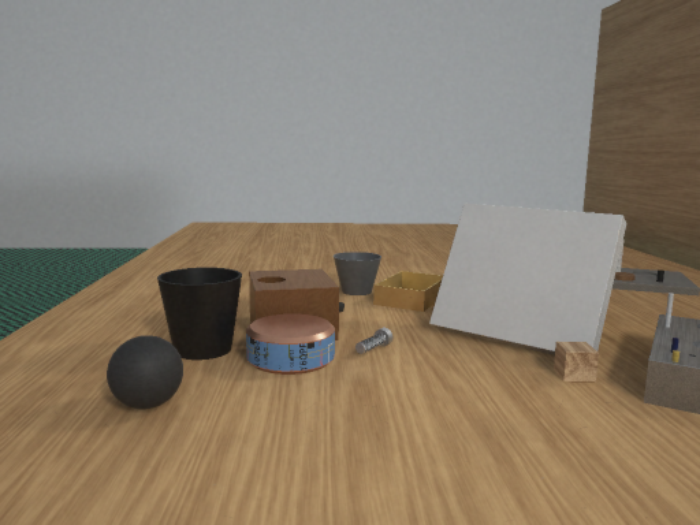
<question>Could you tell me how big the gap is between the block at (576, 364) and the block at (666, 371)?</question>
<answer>roughly 4.0 centimeters</answer>
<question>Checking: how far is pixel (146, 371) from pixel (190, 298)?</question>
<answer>roughly 11.9 centimeters</answer>
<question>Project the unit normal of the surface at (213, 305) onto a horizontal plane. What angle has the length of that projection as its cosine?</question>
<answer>roughly 9 deg</answer>
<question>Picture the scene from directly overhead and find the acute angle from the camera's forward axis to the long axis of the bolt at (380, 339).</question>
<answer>roughly 35 deg</answer>
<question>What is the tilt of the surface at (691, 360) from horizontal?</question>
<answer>roughly 1 deg</answer>
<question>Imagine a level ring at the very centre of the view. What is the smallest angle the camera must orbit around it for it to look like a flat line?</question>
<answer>roughly 11 deg</answer>
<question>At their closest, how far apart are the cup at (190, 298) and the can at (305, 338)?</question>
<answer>roughly 1.8 centimeters</answer>
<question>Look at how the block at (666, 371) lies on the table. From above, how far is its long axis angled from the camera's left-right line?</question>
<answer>roughly 60 deg</answer>
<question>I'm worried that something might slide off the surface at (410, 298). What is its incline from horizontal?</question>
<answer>roughly 90 deg</answer>
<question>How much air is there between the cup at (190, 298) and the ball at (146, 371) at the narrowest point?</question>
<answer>roughly 6.8 centimeters</answer>
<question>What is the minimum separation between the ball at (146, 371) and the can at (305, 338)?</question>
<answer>roughly 7.8 centimeters</answer>
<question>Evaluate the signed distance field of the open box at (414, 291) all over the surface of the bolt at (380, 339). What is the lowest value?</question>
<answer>roughly 13.8 centimeters</answer>
